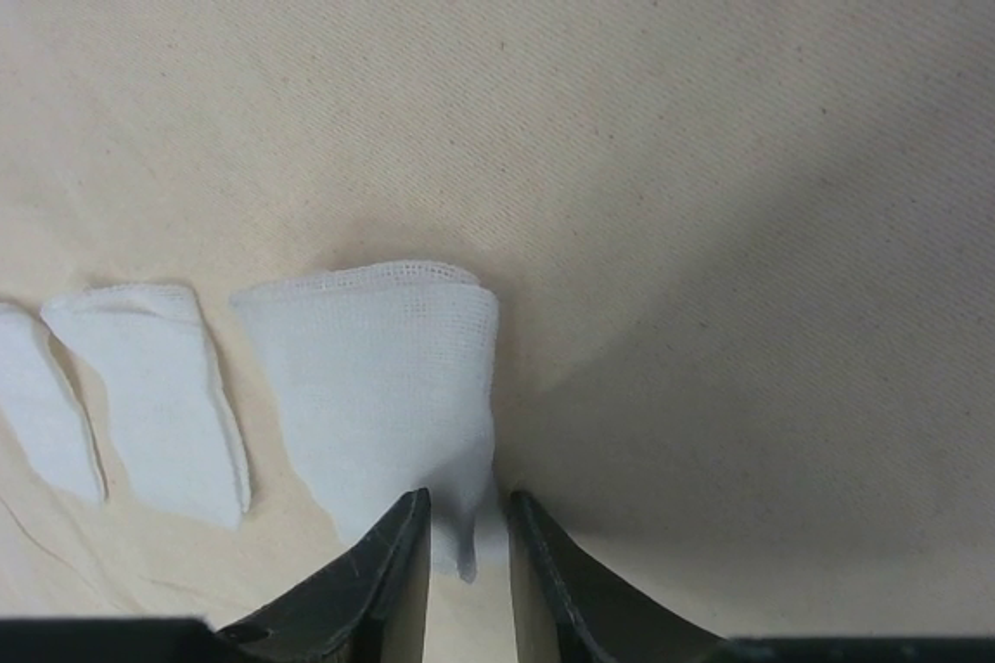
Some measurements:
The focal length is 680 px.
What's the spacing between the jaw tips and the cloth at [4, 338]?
161 millimetres
